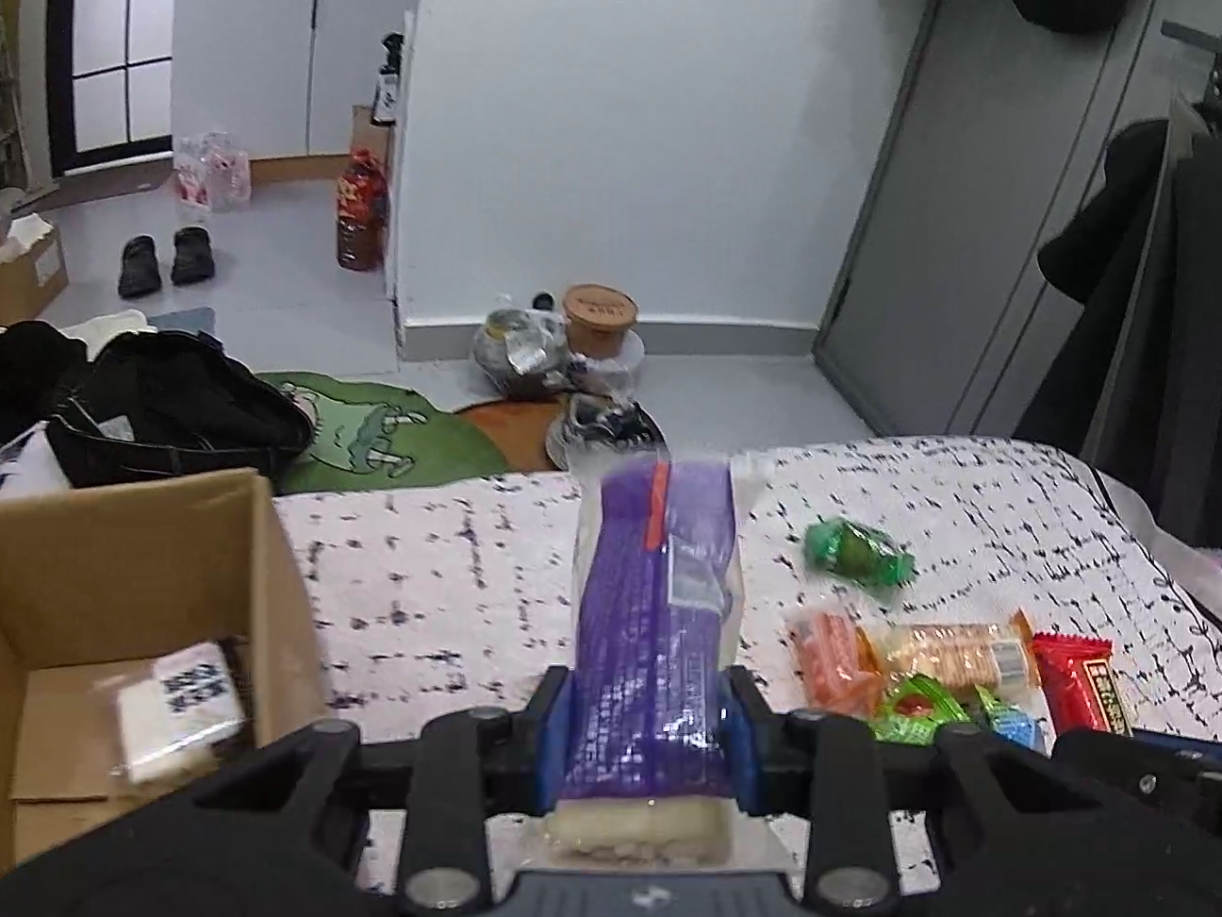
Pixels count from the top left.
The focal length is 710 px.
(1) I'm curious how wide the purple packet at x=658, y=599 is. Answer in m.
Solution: I'd put it at 0.033 metres.
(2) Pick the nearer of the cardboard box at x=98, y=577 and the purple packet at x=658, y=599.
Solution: The purple packet is in front.
